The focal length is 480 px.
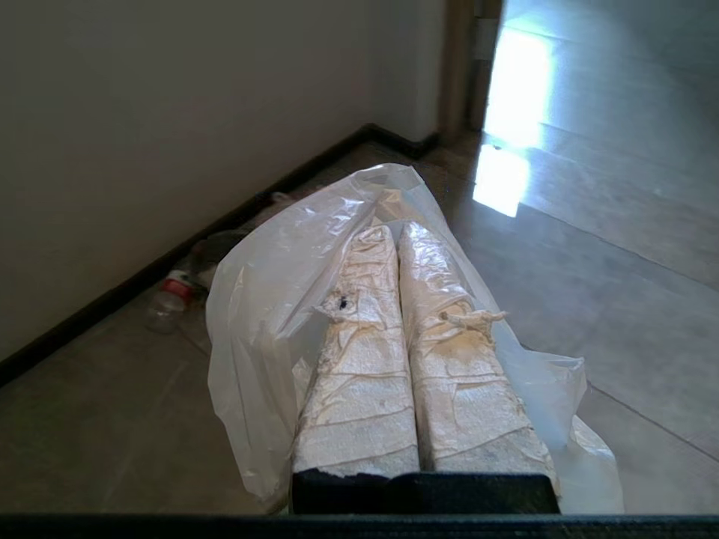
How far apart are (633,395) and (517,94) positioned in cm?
110.0

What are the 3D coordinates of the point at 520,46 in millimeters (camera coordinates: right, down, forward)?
(619, -860, 1866)

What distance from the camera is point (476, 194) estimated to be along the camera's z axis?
4.063 feet

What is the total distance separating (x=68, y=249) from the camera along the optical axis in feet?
2.920

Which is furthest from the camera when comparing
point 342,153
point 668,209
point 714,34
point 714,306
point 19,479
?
point 714,34

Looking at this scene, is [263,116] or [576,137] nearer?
[263,116]

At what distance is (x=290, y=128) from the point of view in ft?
3.876

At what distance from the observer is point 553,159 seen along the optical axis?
1335mm

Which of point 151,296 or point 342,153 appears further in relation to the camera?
point 342,153

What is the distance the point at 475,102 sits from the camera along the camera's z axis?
1409mm

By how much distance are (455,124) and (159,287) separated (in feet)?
3.044

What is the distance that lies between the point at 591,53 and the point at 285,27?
1303mm

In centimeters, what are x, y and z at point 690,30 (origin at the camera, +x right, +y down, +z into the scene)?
(130.4, -94.5, 191.4)

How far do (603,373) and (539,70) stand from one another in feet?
4.073

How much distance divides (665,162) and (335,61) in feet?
3.010

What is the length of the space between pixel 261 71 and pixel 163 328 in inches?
22.91

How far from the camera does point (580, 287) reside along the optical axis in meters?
1.012

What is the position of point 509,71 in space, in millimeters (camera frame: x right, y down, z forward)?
(533, -706, 1729)

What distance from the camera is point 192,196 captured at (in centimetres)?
105.2

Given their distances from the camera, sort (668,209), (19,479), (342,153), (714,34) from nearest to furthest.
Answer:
(19,479), (668,209), (342,153), (714,34)

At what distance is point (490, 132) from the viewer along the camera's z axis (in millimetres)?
1443

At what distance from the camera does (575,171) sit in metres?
1.291

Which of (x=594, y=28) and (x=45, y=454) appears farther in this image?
(x=594, y=28)
